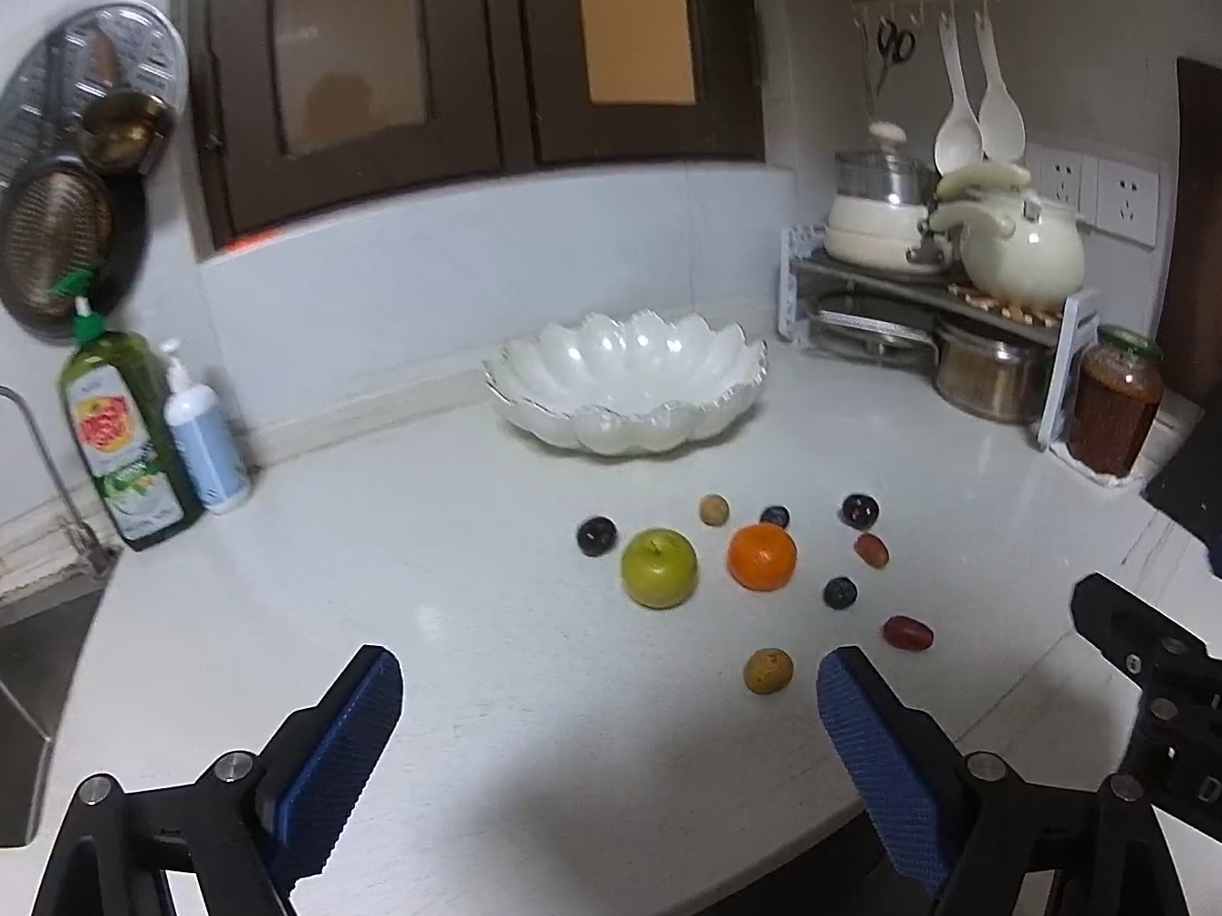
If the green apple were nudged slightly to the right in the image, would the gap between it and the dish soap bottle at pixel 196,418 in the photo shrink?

No

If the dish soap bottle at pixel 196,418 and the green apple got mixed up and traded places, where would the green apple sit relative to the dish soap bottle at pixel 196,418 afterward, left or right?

Left

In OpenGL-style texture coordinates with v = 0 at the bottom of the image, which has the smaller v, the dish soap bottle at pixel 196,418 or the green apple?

The green apple

